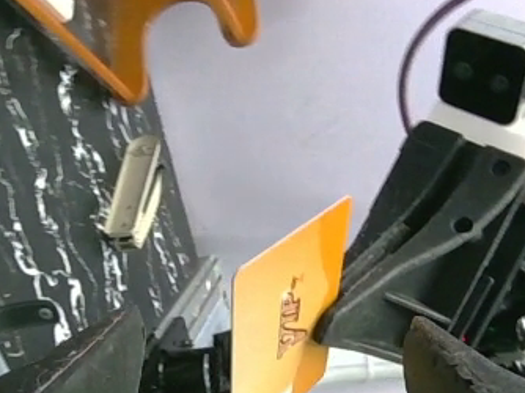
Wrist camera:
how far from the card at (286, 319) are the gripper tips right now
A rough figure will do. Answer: The fingertips are 0.05 meters from the card at (286, 319).
